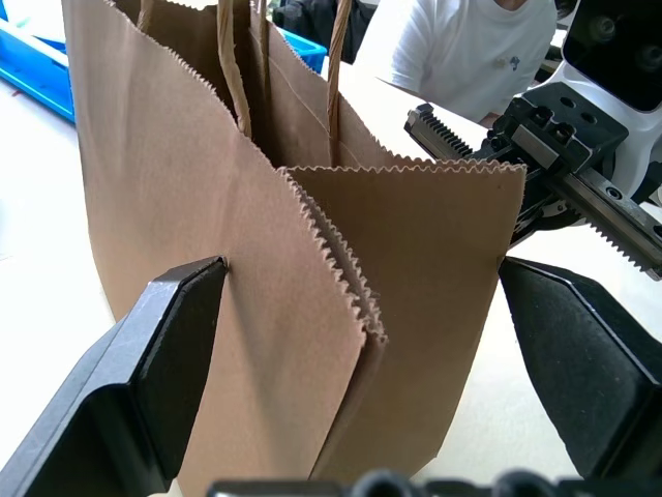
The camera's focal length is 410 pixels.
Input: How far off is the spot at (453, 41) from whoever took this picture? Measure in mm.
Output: 828 mm
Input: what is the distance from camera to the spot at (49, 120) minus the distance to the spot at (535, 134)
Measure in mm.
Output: 209 mm
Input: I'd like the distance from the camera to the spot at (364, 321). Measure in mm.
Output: 65 mm
